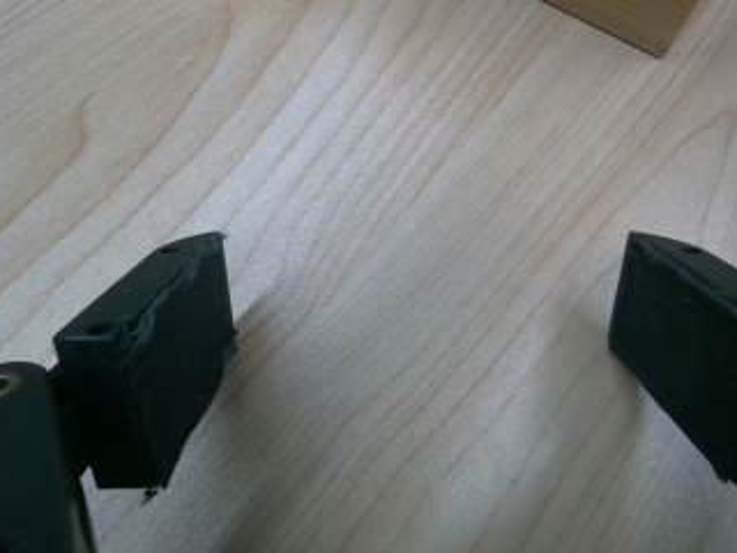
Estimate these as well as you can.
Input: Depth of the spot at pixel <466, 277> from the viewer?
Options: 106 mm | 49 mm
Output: 106 mm
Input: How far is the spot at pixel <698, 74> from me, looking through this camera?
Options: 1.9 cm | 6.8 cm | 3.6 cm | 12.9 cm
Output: 12.9 cm
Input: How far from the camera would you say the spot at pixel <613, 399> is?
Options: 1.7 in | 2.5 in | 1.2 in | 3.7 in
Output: 3.7 in
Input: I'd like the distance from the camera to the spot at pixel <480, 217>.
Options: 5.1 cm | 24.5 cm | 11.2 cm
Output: 11.2 cm
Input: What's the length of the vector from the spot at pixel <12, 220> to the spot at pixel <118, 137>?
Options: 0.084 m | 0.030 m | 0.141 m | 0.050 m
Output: 0.030 m
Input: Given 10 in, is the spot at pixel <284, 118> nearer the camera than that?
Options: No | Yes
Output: Yes
